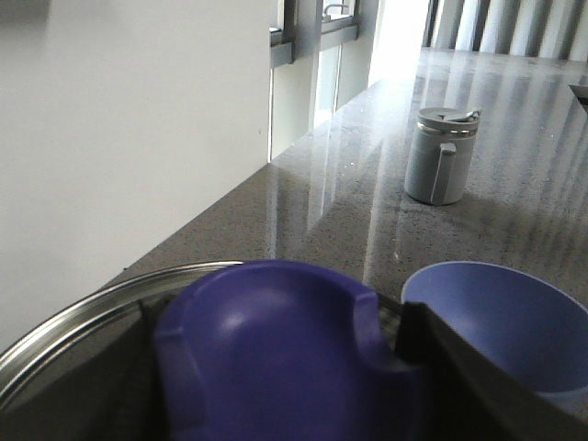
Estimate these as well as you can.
What's the distance to the purple-blue lid knob near (276, 359) from the camera position? Report lengths in millimetres. The camera is separated from the purple-blue lid knob near (276, 359) by 93 mm.
Along the tool's pointing axis, how far past the tip is the blue bowl near (514, 322)? Report lengths in millimetres. Depth-wise, along the approach, the blue bowl near (514, 322) lies in front of the fingers by 227 mm.
What's the left-right separation from the fingertips to the purple-blue lid knob near (276, 359)? Report lengths in millimetres. I need to move sideways to line up with the purple-blue lid knob near (276, 359), and the move is 4 mm to the left.
How far apart sideways are the gripper tips and the blue bowl near (514, 322), and in what direction? Report lengths in millimetres. Seen from the wrist camera, the blue bowl near (514, 322) is offset from the fingertips by 190 mm to the right.
